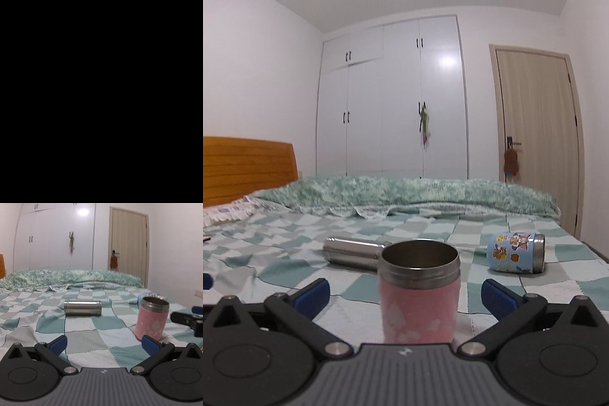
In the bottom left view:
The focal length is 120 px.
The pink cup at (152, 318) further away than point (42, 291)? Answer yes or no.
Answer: no
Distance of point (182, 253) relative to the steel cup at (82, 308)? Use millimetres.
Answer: 1840 mm
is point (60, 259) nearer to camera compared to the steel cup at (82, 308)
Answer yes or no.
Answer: no
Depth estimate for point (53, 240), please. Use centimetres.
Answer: 191.8 cm
